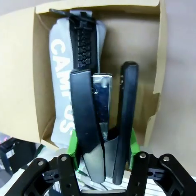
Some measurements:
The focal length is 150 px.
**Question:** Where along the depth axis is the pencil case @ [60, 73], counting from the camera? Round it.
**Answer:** 8 in

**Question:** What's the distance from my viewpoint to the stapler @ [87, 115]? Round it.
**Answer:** 5 in

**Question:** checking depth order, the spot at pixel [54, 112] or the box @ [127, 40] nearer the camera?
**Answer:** The box @ [127, 40]

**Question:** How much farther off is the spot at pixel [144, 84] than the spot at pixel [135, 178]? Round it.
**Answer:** 6 in

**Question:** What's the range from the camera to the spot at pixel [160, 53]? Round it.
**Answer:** 6 in

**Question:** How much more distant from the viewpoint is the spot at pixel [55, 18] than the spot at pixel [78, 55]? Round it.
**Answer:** 2 in

